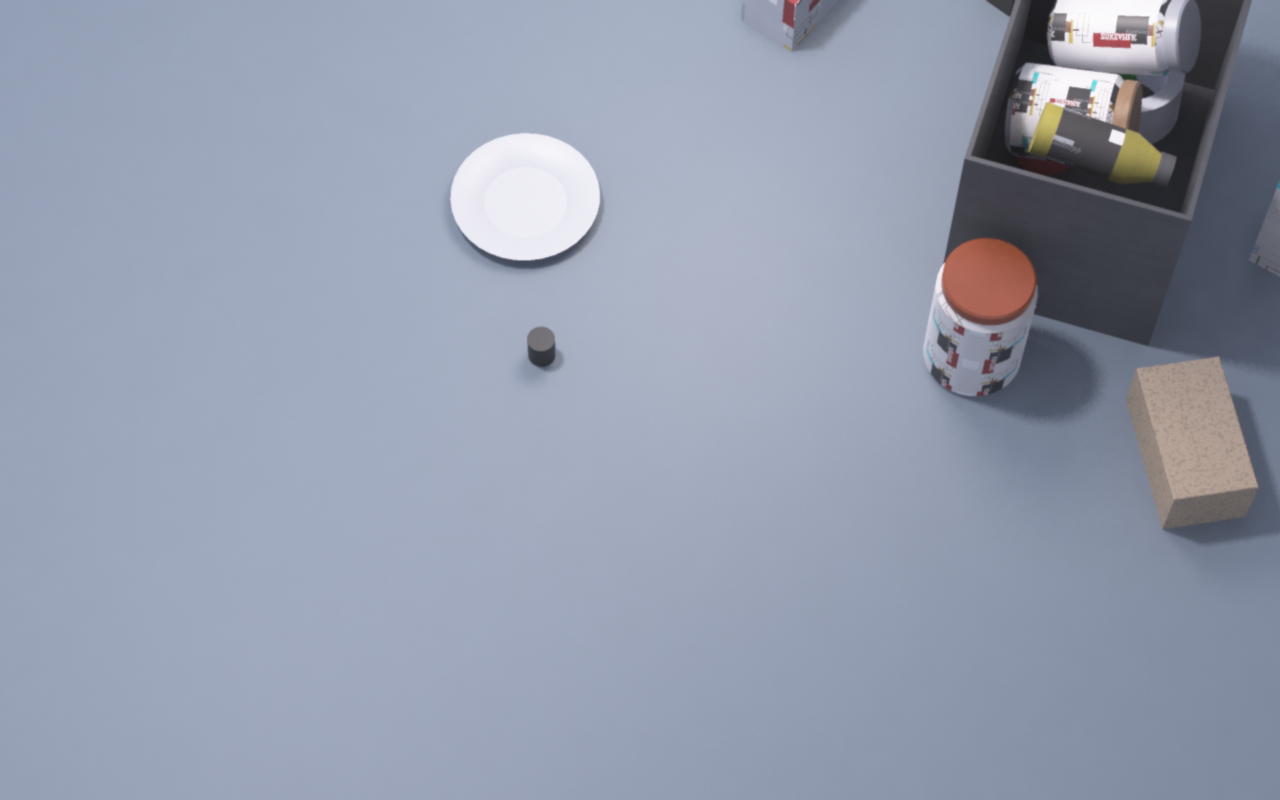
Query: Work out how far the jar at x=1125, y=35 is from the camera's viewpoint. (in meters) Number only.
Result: 2.52
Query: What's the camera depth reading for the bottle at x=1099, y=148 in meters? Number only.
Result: 2.46
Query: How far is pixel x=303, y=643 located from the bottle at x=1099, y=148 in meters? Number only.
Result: 0.82
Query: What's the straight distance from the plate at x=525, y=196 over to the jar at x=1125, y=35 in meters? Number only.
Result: 0.58
